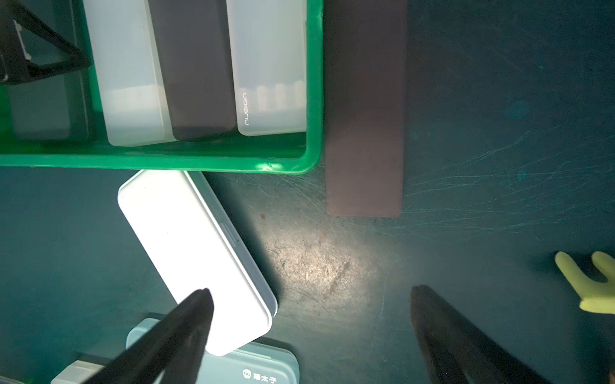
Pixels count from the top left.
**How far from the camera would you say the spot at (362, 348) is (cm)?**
Roughly 23.7 cm from the viewpoint.

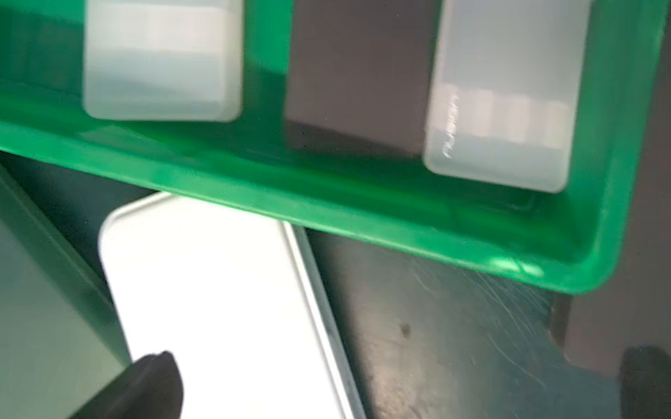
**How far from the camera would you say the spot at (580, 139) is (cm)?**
Roughly 20.0 cm from the viewpoint.

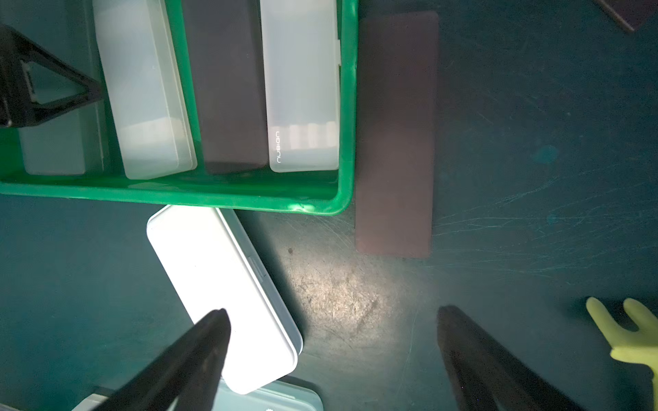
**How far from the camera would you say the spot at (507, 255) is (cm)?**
Roughly 21.3 cm from the viewpoint.

